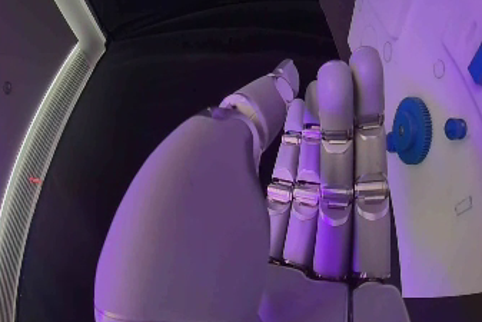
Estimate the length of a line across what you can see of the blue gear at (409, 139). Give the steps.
Actual span ≈ 5.8 cm
Endpoints: (409, 98), (409, 163)
Apparent span = 163 - 98 = 65 px
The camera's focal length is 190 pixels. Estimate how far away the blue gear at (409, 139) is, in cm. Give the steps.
Depth = focal length × actual span / apparent span = 190 × 5.8 / 65 = 17.0 cm
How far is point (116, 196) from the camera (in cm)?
75.6
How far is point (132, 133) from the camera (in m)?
0.840
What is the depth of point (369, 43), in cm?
26.7
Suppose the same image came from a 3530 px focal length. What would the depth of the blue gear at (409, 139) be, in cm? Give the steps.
Depth = focal length × actual span / apparent span = 3530 × 5.8 / 65 = 315.0 cm
